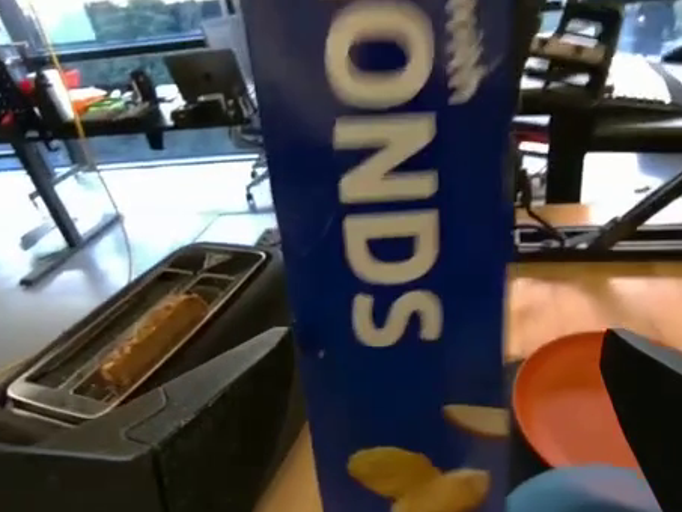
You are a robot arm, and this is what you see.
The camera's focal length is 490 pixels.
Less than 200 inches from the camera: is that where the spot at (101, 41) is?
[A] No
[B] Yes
[B]
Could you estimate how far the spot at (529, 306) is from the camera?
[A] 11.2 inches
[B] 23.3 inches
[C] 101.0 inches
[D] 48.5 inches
[B]
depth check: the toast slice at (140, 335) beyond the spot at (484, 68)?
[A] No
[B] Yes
[B]
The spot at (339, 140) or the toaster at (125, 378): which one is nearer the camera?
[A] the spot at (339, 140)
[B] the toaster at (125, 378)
[A]
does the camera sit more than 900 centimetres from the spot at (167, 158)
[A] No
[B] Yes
[A]
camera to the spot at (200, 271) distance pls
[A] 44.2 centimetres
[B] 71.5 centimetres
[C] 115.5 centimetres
[A]
